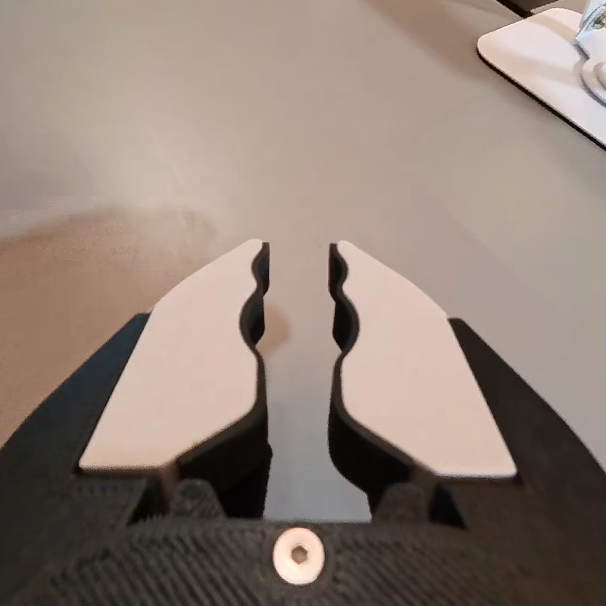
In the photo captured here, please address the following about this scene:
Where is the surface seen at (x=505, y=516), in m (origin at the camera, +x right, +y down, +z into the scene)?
(0.029, 0.030, 0.062)

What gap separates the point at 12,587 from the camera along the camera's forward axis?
53 mm

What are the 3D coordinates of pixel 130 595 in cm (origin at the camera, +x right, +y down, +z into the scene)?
(-1.9, 3.2, 5.0)

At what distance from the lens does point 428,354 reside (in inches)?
3.43

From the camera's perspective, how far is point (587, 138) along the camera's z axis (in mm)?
294

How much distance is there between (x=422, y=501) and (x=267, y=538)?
23 mm

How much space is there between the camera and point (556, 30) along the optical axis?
35.9cm

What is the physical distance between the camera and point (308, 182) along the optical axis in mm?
231

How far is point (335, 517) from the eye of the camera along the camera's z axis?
15.8cm

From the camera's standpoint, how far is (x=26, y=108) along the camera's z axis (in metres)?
0.22

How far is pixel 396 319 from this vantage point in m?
0.10

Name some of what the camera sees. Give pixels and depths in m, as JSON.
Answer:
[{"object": "grey table", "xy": [235, 95], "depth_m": 0.255}]
